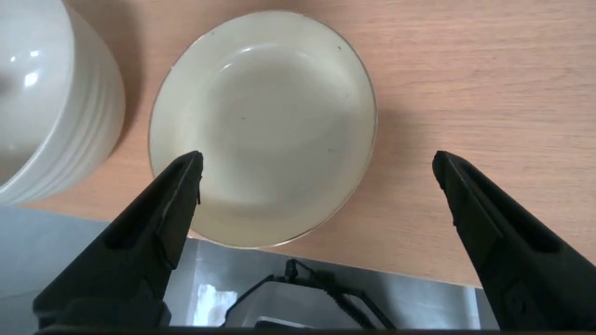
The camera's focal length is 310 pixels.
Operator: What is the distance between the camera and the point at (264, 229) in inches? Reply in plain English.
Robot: About 7.4 inches from the camera.
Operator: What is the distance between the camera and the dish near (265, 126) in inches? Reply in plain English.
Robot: About 8.2 inches from the camera.
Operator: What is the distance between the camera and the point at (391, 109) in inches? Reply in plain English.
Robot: About 7.3 inches from the camera.
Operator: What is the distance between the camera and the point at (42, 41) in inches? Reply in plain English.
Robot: About 8.9 inches from the camera.
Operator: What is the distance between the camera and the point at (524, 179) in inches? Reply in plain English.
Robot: About 6.5 inches from the camera.
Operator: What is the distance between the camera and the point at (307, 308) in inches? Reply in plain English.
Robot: About 30.9 inches from the camera.
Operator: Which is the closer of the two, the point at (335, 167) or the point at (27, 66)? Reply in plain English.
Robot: Closer: the point at (335, 167)
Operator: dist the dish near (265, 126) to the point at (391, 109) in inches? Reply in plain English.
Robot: 3.2 inches or so.
